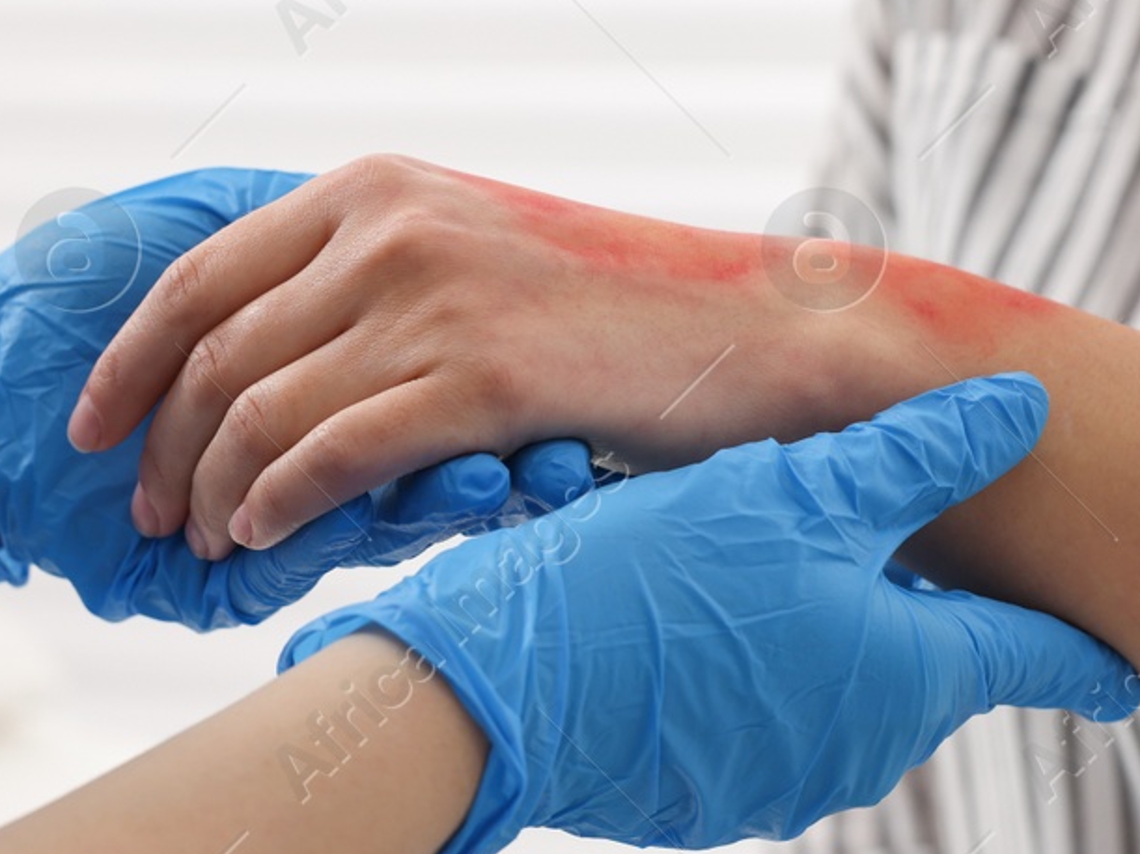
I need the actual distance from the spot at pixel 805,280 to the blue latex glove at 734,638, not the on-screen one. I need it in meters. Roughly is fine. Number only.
0.11
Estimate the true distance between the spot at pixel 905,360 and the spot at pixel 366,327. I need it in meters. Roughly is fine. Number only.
0.13
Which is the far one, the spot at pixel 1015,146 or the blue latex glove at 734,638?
spot at pixel 1015,146
